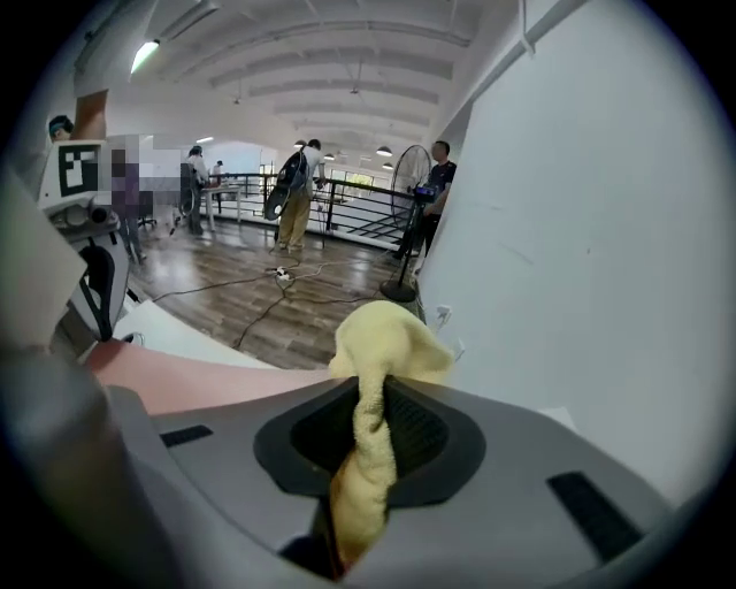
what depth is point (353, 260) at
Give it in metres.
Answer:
2.382
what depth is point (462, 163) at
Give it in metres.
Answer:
1.287
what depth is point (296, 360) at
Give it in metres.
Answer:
1.008
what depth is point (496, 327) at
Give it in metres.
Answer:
0.583
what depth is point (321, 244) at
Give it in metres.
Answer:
2.640
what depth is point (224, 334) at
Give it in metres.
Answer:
1.005
